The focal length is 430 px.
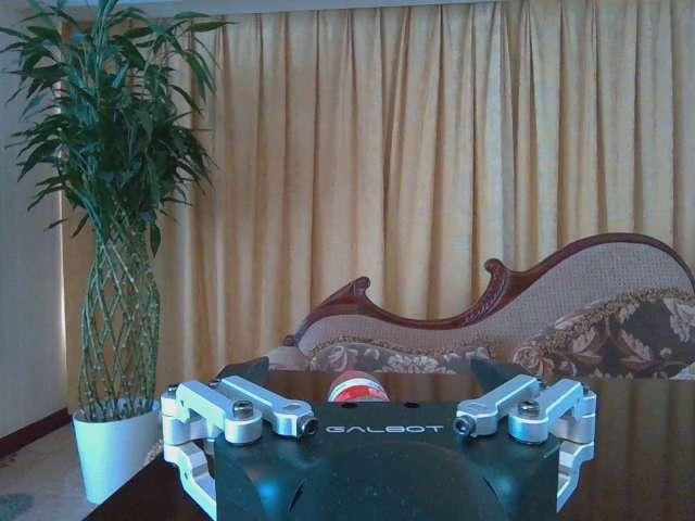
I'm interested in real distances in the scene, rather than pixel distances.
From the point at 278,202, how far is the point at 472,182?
107.7 centimetres

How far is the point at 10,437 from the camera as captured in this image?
214.9cm

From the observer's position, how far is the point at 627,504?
32.4cm

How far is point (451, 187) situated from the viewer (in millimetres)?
2332

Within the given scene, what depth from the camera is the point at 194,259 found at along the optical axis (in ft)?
8.027

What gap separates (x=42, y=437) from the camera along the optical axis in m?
2.306

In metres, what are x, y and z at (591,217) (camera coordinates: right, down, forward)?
(1.308, -0.265, 2.304)

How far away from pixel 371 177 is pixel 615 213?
1.325 meters

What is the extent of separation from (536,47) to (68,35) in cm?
259.6

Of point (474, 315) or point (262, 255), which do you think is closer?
point (474, 315)

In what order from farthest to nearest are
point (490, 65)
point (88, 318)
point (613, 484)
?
point (490, 65) → point (88, 318) → point (613, 484)

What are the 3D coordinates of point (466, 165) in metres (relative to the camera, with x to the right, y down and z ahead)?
(0.629, -0.546, 2.306)

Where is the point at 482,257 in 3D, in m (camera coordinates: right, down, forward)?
(0.710, -0.047, 2.285)

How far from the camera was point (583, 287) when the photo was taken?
1.704 meters

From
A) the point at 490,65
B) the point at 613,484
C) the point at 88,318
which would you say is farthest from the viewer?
the point at 490,65

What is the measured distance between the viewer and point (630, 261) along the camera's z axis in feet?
5.622

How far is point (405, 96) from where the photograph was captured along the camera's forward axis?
235.3 centimetres

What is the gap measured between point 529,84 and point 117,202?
213.4 centimetres

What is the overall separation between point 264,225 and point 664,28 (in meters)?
2.381

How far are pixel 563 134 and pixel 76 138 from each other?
2.319 m

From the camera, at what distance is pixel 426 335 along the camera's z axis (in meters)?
1.747

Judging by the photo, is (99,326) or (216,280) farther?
(216,280)

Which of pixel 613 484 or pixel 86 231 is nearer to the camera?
pixel 613 484
